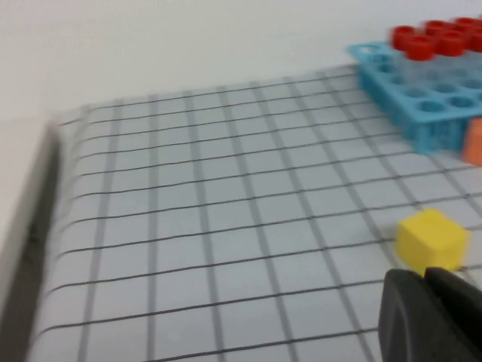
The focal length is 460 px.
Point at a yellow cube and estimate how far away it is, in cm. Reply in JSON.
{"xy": [431, 239], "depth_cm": 33.2}
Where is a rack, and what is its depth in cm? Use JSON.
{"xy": [421, 105], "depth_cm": 47.3}
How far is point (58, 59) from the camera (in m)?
0.593
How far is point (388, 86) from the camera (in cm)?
50.8
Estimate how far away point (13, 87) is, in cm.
60.2
